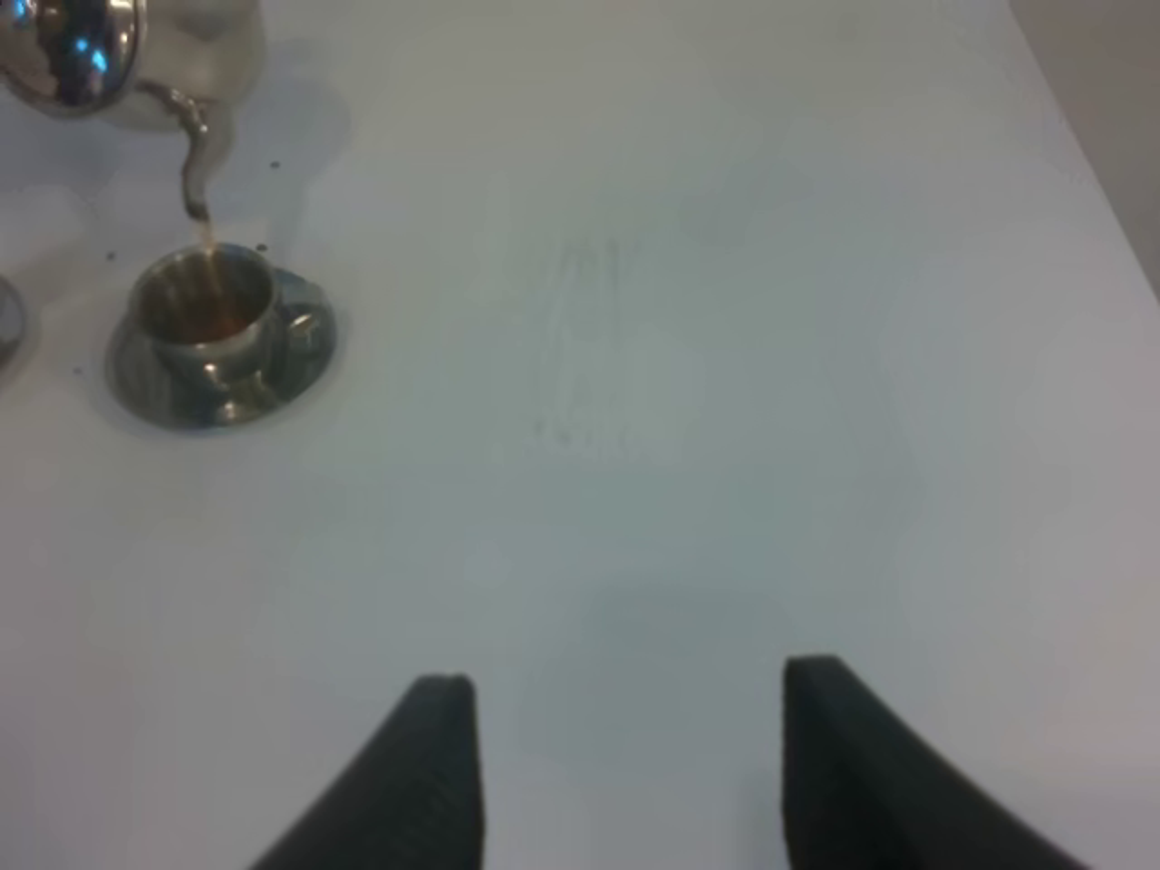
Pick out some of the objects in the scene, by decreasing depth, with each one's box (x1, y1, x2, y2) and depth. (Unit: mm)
- metal saucer: [105, 270, 337, 431]; 471 mm
- metal cup: [130, 245, 285, 395]; 463 mm

